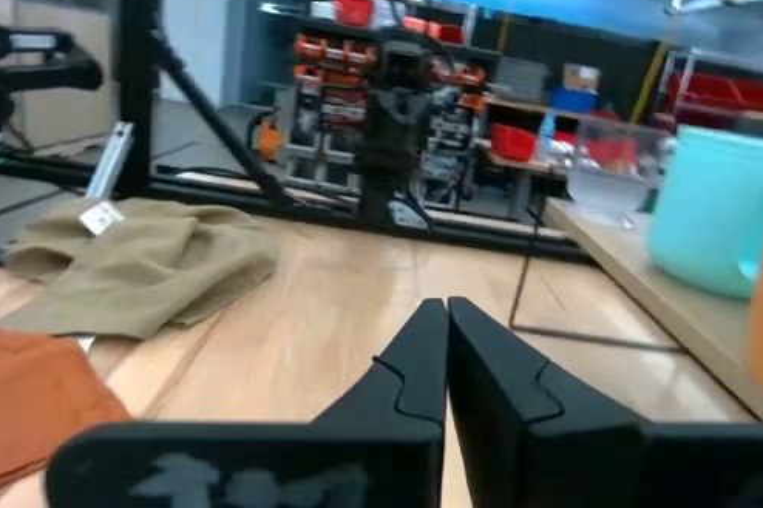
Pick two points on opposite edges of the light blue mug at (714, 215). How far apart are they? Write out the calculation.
Real size ≈ 8.9 cm
Opposite edges: (694, 285), (738, 135)
Size in the image = sqrt((738 - 694)^2 + (285 - 135)^2) = 156 px
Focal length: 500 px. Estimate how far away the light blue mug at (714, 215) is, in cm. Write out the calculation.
Distance from the camera = focal length * real size / size in the image = 500 * 8.9 / 156 = 28.5 cm
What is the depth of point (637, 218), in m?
0.466
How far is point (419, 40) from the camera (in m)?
0.599
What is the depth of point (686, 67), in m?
4.513
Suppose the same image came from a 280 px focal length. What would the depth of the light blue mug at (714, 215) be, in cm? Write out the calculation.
Distance from the camera = focal length * real size / size in the image = 280 * 8.9 / 156 = 16.0 cm
